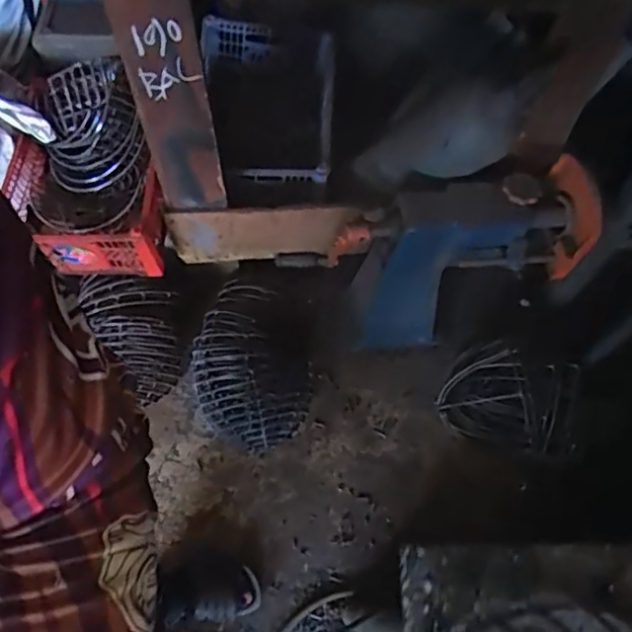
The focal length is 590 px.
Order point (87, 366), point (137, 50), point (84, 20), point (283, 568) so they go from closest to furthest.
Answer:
point (87, 366)
point (137, 50)
point (283, 568)
point (84, 20)

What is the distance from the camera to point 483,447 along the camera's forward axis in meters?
1.22

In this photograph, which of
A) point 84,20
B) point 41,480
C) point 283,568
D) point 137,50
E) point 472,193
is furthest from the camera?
point 84,20

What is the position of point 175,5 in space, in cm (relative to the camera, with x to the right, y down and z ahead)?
(-18.6, -41.1, 77.6)

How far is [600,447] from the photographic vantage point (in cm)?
114.3

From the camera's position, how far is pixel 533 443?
3.896 ft

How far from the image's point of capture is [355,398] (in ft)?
4.24

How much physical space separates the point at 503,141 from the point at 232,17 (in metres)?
0.73

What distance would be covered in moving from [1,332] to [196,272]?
1.14 m

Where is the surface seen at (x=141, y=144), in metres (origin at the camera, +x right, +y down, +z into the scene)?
(-0.358, -0.352, 1.206)

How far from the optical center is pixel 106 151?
1.21 meters

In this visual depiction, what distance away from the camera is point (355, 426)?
1282 millimetres

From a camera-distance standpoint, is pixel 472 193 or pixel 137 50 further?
pixel 472 193

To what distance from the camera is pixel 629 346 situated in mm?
1179

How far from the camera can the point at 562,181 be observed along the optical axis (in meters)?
1.12

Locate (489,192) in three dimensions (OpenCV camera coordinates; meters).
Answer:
(0.298, -0.213, 1.008)

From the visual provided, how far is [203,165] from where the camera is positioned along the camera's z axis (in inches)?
41.77

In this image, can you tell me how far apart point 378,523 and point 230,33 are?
3.707 ft

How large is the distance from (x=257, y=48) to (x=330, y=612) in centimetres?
123.8

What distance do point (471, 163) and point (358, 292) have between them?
0.38 metres

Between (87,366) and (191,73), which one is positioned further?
(191,73)

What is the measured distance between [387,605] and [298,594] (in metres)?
0.17

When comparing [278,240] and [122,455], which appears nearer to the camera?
[122,455]
